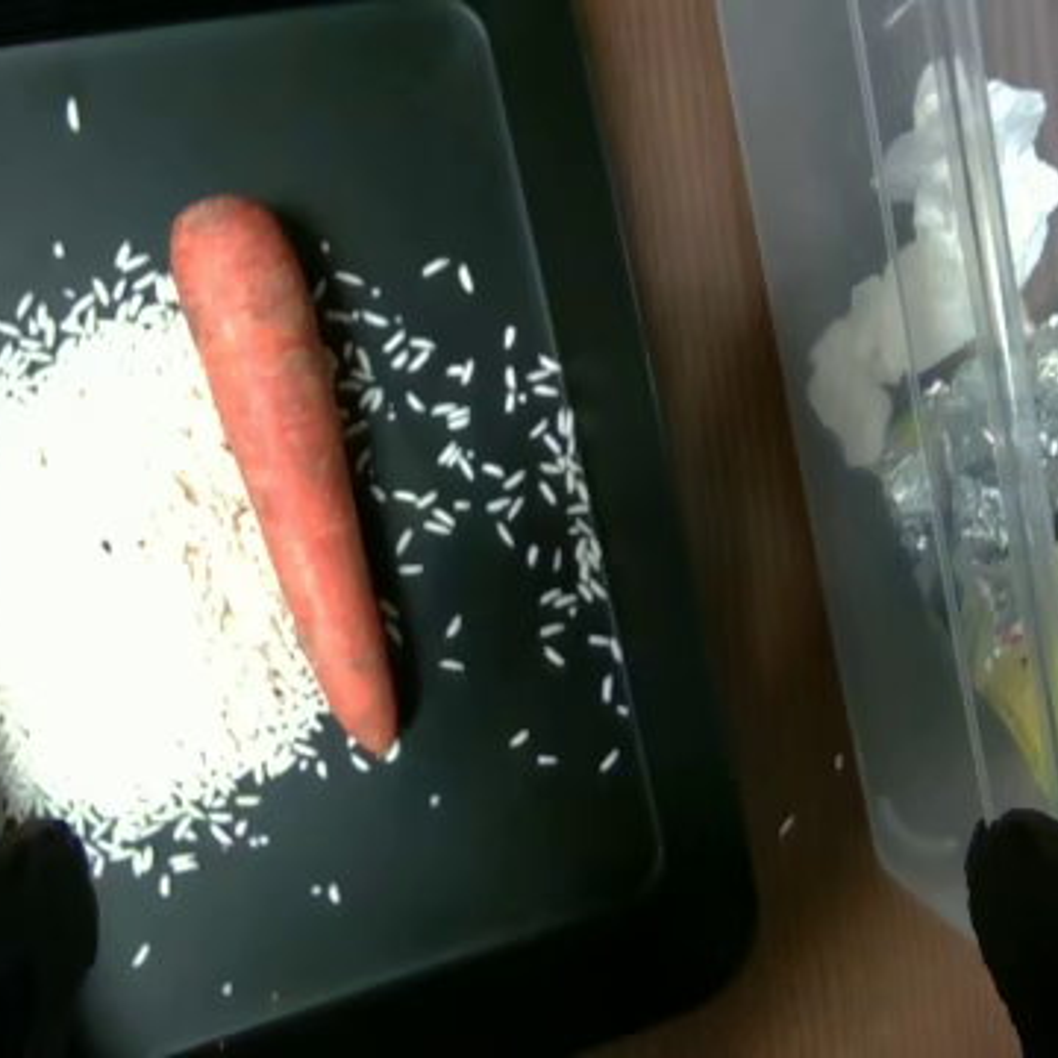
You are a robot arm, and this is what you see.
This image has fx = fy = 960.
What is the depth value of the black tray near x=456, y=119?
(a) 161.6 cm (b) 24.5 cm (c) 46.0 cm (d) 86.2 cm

b

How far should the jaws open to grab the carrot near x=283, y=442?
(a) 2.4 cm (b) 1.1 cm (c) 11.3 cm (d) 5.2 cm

a

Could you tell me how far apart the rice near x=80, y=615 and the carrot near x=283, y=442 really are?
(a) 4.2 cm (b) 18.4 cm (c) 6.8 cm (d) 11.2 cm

c

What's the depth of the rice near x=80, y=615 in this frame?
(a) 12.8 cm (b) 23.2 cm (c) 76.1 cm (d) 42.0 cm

b

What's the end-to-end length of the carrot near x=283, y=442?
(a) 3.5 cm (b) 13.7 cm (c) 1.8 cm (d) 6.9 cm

b

